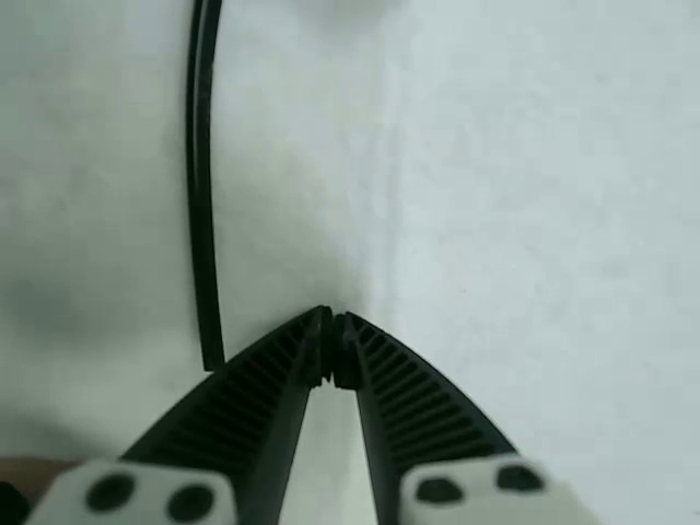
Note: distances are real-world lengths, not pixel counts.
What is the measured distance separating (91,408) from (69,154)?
6.4 centimetres

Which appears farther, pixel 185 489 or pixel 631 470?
pixel 631 470

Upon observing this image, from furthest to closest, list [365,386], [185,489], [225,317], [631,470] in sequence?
[631,470] > [225,317] > [365,386] > [185,489]

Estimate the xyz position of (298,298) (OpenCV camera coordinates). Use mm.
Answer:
(-15, 9, 120)

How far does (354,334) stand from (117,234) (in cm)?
5.8

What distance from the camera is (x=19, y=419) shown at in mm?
125

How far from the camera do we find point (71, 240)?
0.110m

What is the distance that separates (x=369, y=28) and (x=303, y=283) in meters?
0.058

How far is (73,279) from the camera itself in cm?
11.3

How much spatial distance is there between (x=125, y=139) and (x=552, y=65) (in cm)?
9.2

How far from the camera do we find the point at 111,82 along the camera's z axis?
99mm

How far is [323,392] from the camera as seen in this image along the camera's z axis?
0.132m

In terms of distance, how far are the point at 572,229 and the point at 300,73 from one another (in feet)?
0.240

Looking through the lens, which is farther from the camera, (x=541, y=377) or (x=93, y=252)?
(x=541, y=377)

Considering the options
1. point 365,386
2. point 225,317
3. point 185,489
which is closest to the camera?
point 185,489

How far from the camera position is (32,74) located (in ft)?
0.320

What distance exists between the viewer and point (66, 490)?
0.221 ft

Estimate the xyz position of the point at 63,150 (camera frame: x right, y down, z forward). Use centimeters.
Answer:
(-6.2, -2.3, 10.3)

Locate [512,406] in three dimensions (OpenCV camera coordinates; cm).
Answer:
(4.2, 4.0, 13.8)

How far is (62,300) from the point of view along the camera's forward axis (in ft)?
0.377

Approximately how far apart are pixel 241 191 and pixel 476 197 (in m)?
0.054

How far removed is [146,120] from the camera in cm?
10.3
